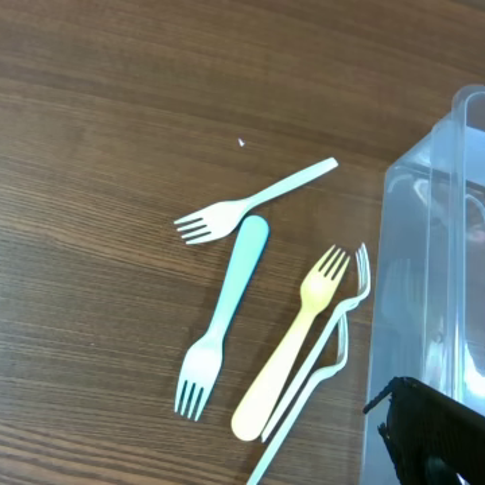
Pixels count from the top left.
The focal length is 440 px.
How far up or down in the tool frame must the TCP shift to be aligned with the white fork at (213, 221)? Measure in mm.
down 62

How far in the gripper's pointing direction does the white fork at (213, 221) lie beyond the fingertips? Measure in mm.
242

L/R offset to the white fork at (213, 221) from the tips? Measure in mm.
right 25

